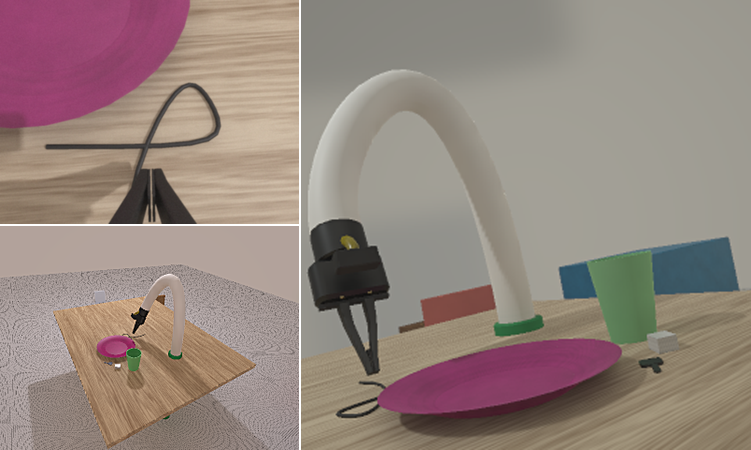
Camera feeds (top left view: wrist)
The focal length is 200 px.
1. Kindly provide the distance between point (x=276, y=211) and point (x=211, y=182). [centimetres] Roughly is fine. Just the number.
5
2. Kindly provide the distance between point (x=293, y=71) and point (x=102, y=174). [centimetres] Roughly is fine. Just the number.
18
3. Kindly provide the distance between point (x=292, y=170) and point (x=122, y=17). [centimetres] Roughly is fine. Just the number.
19
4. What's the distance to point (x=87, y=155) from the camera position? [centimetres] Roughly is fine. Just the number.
15
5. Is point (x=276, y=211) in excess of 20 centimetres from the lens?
Nope
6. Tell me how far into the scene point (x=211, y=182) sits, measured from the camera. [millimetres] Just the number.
142
